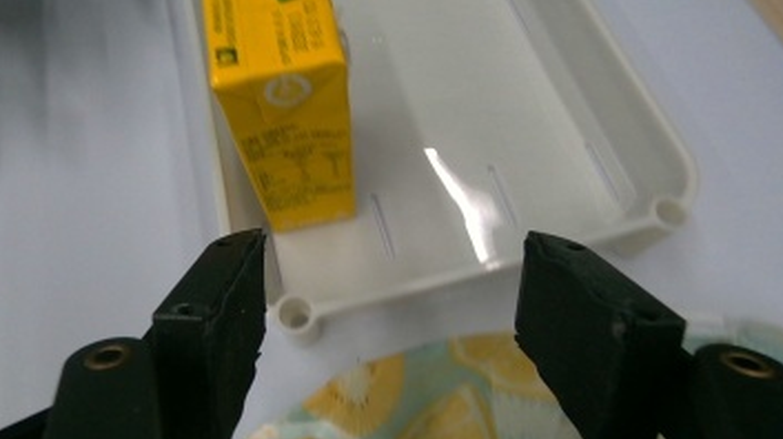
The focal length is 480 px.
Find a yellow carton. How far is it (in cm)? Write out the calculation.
Location: (271, 34)
Edge pixels: (218, 99), (344, 86)
Apparent size = √((344 - 218)² + (99 - 86)²) = 127 px
True size ≈ 3.9 cm
Distance = focal length · true size / apparent size = 480 · 3.9 / 127 = 14.7 cm
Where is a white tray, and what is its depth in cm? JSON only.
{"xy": [517, 140], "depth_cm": 25.0}
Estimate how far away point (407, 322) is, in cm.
21.6
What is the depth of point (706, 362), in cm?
6.5
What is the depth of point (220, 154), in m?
0.212
